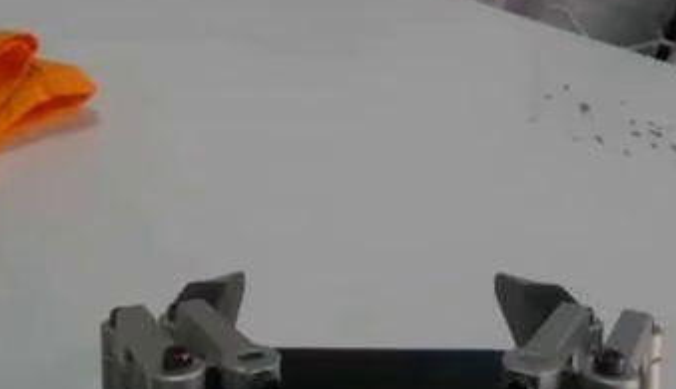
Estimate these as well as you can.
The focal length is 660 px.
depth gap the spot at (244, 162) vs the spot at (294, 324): 3.1 in
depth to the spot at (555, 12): 71.0 in
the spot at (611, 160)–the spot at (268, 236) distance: 10.2 in
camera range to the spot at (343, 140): 16.0 in
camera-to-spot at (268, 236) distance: 13.0 in
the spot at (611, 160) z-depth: 17.9 in
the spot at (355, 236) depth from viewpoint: 13.5 in
